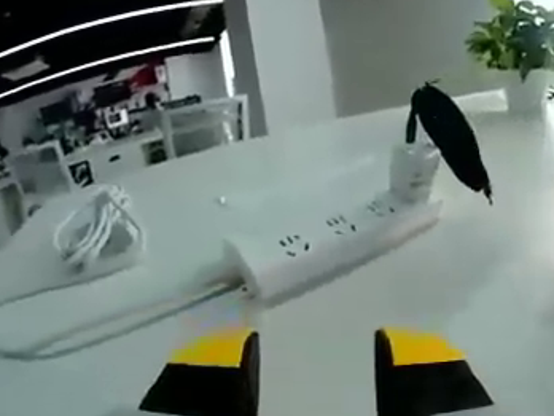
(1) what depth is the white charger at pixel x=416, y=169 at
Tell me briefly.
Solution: The white charger at pixel x=416, y=169 is at a depth of 0.9ft.
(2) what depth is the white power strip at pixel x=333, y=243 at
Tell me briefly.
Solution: The white power strip at pixel x=333, y=243 is at a depth of 0.9ft.
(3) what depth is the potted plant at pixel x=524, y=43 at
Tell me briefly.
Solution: The potted plant at pixel x=524, y=43 is at a depth of 2.1ft.
